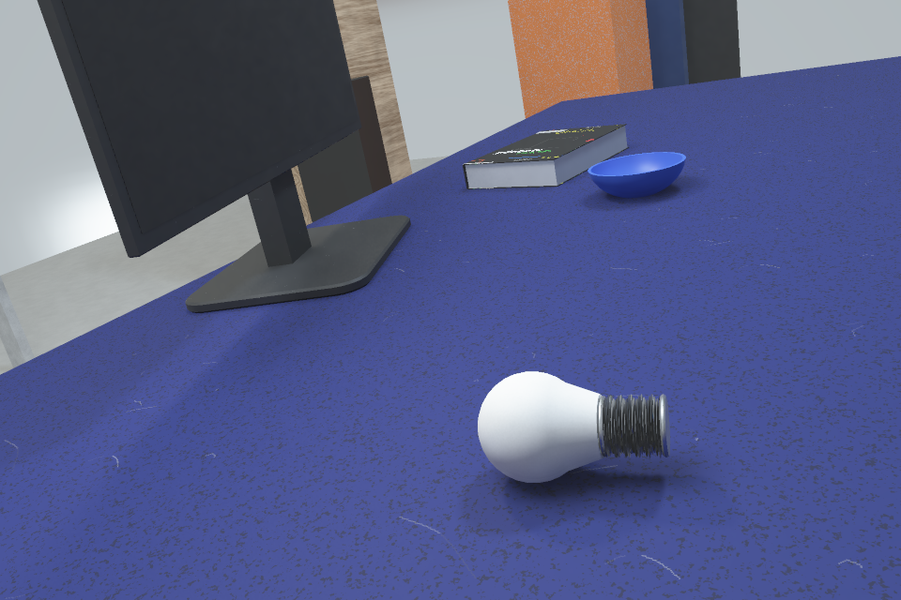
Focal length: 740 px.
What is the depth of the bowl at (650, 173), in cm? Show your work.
Real span ≈ 8.1 cm
Opposite edges: (595, 182), (682, 168)
Span in the image = √((682 - 595)² + (182 - 168)²) = 88 px
Distance = focal length × real span / span in the image = 740 × 8.1 / 88 = 68.1 cm
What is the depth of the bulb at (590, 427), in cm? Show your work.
Real span ≈ 7.5 cm
Opposite edges: (478, 427), (669, 427)
Span in the image = 669 - 478 = 191 px
Distance = focal length × real span / span in the image = 740 × 7.5 / 191 = 29.1 cm
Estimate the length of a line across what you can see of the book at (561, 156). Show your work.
Real span ≈ 20.7 cm
Opposite edges: (462, 165), (620, 152)
Span in the image = √((620 - 462)² + (165 - 152)²) = 159 px
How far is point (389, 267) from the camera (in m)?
0.654
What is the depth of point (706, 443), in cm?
31.6
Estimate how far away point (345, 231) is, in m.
0.775
